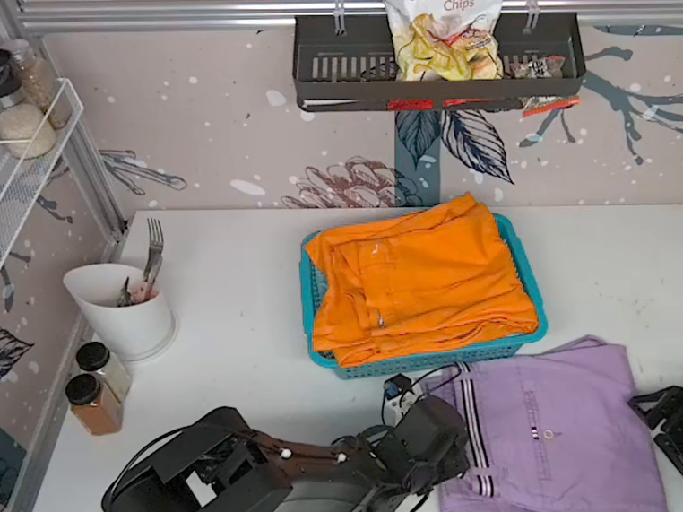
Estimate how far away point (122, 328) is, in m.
0.98
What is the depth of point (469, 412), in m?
0.95
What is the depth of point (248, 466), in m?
0.53
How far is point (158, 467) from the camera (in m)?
0.50
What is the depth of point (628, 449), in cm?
91.1
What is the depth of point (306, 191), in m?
1.24
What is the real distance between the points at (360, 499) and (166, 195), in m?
0.80
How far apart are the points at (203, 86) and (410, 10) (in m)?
0.41
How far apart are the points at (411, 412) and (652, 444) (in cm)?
41.1
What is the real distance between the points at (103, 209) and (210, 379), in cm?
43.3
